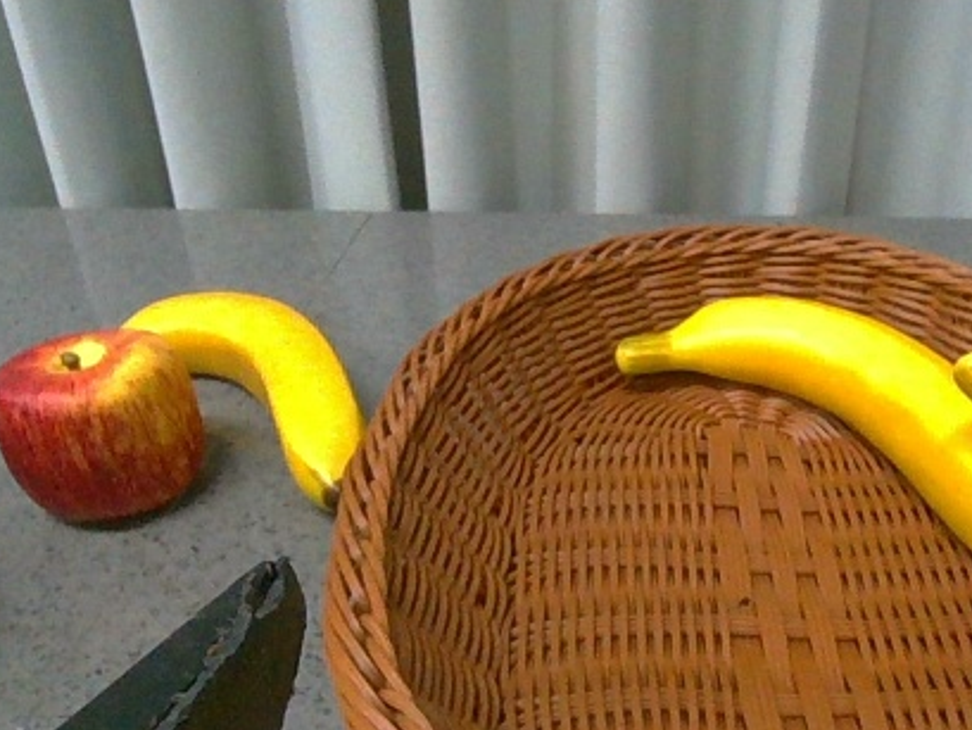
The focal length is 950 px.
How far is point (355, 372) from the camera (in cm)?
45.1
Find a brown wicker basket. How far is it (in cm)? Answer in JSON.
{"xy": [664, 650], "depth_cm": 28.3}
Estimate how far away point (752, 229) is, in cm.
41.3
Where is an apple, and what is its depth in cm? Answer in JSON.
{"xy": [93, 412], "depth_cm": 32.2}
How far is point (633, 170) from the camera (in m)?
0.630
